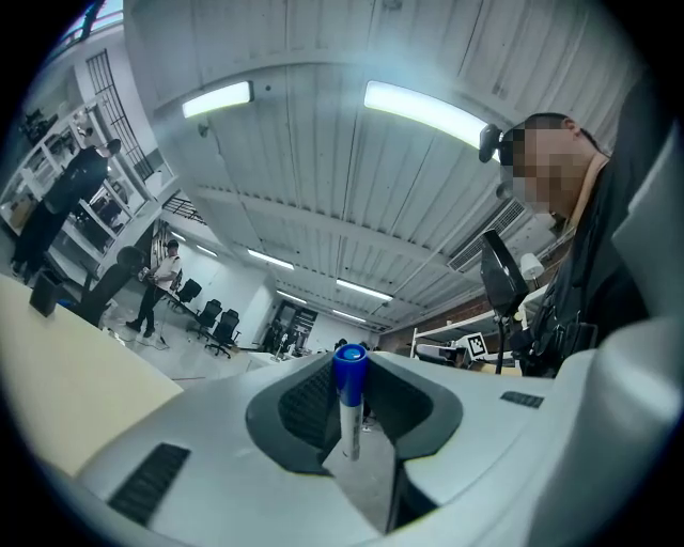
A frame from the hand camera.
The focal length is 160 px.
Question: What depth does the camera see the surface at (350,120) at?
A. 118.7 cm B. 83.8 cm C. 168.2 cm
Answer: A

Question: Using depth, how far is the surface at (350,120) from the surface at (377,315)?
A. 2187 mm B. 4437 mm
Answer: B

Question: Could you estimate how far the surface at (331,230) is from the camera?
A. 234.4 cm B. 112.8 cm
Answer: A

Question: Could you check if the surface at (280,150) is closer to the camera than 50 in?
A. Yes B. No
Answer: B

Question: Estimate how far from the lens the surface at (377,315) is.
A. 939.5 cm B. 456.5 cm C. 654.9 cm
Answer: B

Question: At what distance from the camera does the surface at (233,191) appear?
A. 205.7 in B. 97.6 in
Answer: B

